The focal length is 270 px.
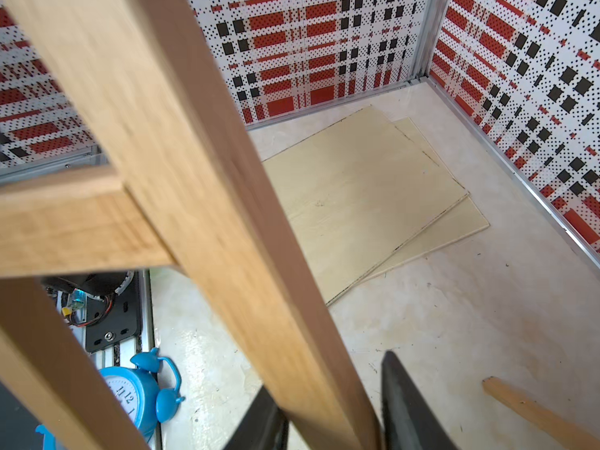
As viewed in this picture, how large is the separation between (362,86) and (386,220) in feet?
1.408

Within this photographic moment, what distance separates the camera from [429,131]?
59.1 cm

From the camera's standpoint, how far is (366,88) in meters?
0.741

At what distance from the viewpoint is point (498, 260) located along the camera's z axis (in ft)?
1.437

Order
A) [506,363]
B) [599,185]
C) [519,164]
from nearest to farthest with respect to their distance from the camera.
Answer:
[506,363] < [599,185] < [519,164]

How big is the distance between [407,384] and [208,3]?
0.612 metres

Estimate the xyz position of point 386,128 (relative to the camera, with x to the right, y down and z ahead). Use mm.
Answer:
(202, -206, 599)

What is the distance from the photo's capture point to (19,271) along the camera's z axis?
68mm

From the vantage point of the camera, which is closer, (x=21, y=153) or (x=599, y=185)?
(x=599, y=185)

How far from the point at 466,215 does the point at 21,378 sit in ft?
1.839

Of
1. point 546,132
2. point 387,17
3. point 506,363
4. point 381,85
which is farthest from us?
point 381,85

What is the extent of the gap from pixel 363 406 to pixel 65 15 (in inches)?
3.74

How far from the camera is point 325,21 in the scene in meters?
0.572

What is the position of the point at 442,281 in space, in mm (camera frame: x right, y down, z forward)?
(242, 88, 432)

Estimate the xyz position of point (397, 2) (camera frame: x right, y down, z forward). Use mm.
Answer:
(221, -469, 579)

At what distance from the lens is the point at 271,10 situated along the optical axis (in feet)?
1.732

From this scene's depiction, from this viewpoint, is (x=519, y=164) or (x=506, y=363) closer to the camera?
(x=506, y=363)

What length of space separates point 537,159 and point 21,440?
36.69 inches

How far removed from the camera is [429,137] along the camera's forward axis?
0.582 m

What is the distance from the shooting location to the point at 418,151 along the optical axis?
56.1 cm

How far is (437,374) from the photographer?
1.218 feet

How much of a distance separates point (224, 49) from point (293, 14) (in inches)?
6.10

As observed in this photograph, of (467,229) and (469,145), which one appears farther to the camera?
(469,145)
